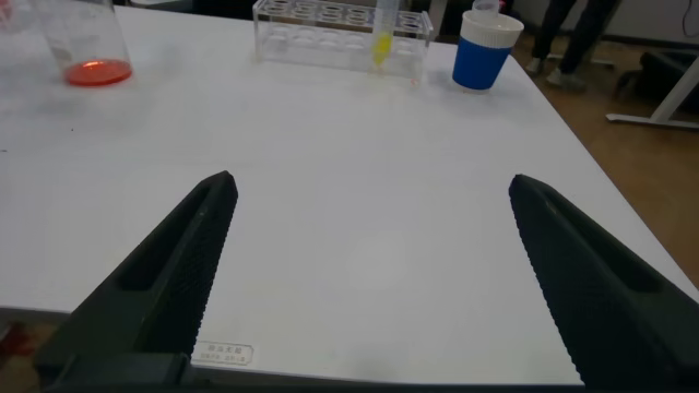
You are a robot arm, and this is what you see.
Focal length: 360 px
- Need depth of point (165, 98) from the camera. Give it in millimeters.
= 412
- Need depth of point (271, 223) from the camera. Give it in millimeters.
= 287
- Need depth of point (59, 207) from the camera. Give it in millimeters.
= 278
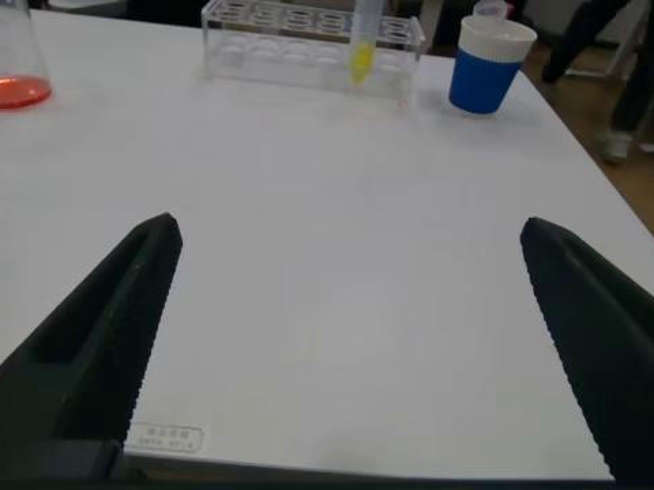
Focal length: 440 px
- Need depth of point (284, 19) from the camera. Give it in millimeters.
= 505
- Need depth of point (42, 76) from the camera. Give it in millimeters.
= 426
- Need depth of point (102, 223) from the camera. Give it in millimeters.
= 315
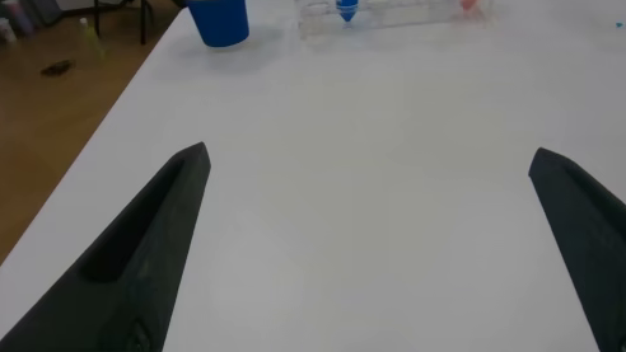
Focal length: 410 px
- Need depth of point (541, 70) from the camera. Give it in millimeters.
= 397
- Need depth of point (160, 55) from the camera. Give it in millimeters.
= 522
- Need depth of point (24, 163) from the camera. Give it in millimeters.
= 1652
